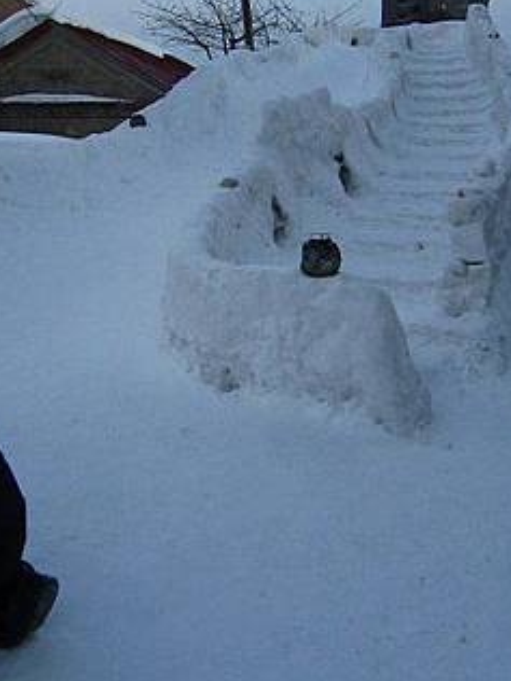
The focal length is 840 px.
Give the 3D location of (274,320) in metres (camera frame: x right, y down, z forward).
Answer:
(0.12, -0.14, 5.37)

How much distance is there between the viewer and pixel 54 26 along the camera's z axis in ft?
81.7

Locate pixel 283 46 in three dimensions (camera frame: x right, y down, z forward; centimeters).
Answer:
(62, -645, 1802)

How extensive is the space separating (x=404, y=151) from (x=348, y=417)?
25.4 feet

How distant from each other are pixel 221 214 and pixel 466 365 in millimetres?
2866

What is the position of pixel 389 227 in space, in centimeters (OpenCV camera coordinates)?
(140, -120, 893)

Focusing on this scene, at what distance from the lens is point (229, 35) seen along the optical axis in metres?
30.3

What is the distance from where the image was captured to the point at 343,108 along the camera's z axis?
11768mm

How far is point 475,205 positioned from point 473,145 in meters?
5.60

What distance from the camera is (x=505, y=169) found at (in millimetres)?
7700

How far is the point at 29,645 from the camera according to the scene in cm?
317

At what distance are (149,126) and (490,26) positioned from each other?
11.5m

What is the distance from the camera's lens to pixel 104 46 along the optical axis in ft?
82.3

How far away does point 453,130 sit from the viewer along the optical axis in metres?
13.0

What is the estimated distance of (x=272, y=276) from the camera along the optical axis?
5372 millimetres

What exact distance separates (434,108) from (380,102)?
1933mm

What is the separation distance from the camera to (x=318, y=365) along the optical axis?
523 centimetres
